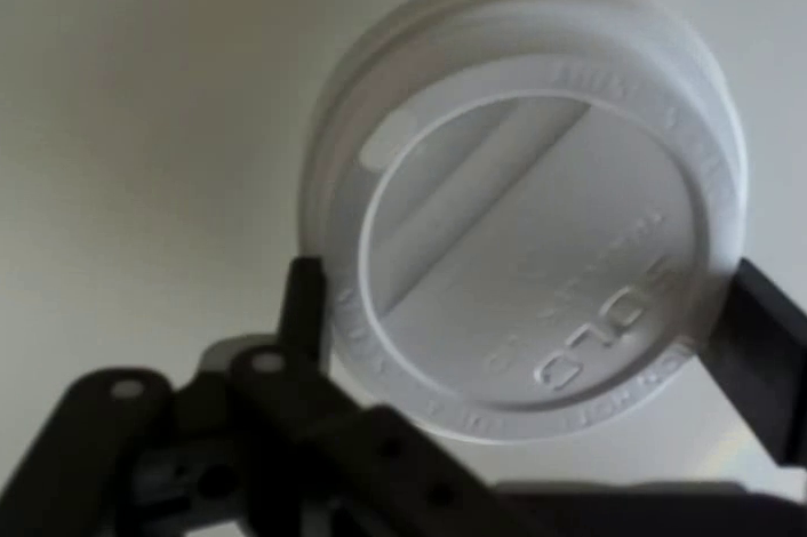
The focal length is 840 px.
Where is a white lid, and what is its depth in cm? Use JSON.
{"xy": [530, 231], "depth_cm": 16.0}
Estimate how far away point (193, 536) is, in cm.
22.7
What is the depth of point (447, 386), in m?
0.171
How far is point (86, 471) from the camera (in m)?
0.096
